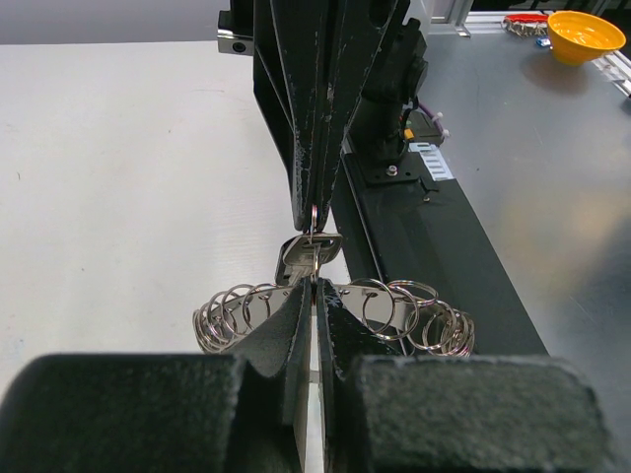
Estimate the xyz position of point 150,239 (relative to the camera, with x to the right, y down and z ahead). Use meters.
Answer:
(-0.173, -0.003, 0.400)

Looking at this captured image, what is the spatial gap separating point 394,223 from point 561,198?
0.752 feet

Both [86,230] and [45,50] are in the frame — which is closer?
[86,230]

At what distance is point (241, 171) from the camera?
1.532 ft

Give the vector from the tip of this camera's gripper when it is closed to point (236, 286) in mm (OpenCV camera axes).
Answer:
(-75, 24, 214)

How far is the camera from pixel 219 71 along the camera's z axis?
581 millimetres

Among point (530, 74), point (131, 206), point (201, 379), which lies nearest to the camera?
point (201, 379)

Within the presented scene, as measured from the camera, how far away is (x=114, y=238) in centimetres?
39.7

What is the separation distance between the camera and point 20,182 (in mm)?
428

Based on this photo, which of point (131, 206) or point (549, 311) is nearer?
point (549, 311)

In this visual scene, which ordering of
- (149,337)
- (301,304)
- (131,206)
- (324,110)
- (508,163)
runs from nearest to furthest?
(301,304) → (324,110) → (149,337) → (131,206) → (508,163)

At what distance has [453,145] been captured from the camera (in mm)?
529

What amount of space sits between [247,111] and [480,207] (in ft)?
1.086

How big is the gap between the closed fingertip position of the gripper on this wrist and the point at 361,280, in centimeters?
25.4

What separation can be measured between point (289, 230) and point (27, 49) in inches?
20.04

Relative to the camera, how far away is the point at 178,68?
57.6cm

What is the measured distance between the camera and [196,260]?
392mm

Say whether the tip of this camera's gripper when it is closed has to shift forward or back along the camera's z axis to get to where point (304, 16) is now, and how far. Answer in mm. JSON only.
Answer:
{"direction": "back", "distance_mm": 23}

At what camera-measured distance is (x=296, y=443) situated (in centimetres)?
6.5

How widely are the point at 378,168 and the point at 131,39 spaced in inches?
19.27

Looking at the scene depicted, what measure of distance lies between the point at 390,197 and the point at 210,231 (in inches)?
8.35

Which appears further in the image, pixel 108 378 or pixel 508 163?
pixel 508 163

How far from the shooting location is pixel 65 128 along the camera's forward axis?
0.484 m

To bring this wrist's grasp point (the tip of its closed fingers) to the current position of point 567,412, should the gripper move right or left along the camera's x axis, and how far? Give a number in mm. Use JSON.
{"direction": "right", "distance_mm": 22}

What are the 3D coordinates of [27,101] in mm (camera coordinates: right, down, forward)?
(-384, -186, 506)

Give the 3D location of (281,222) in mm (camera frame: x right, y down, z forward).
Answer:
(-40, -22, 429)

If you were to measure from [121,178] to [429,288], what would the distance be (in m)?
0.362
